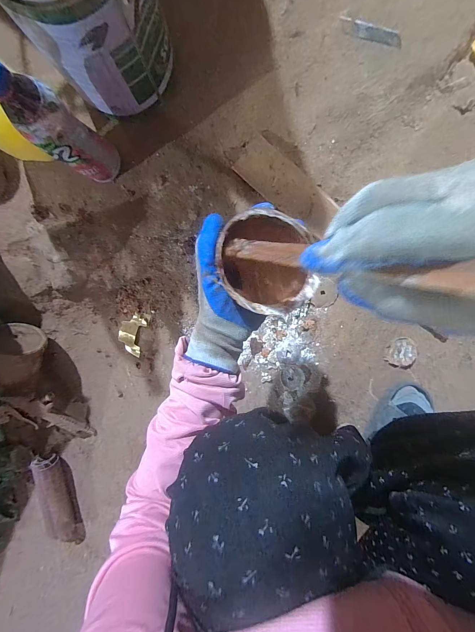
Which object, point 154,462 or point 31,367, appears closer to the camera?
point 154,462

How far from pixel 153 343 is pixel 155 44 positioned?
1.469ft

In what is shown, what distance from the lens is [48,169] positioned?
1.484 feet

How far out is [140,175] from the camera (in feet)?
1.503

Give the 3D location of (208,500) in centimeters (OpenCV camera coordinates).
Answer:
(-1.8, 11.8, 17.3)

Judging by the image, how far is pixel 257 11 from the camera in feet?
1.411

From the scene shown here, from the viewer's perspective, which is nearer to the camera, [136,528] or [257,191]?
[136,528]

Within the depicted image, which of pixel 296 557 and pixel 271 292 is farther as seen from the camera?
pixel 271 292

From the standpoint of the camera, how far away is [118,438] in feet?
1.866

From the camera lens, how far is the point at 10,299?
50.5cm

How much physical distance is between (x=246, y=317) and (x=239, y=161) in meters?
0.312

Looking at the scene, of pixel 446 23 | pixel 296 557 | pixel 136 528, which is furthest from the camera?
pixel 446 23

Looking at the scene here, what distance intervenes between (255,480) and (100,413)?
1.631ft

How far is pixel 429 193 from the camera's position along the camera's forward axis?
0.389 ft

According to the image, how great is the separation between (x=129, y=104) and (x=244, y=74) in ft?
0.635

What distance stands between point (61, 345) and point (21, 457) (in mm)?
265

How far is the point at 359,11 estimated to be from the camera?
436 millimetres

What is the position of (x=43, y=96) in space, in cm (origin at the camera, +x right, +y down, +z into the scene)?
(-20.3, -23.0, 29.1)

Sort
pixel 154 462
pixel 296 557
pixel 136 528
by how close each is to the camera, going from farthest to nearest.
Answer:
pixel 154 462
pixel 136 528
pixel 296 557

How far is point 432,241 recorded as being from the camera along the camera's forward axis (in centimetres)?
11.0

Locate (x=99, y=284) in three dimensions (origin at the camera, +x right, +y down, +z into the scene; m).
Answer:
(-0.257, -0.058, 0.510)

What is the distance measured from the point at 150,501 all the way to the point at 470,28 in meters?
0.813

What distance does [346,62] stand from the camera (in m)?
0.453
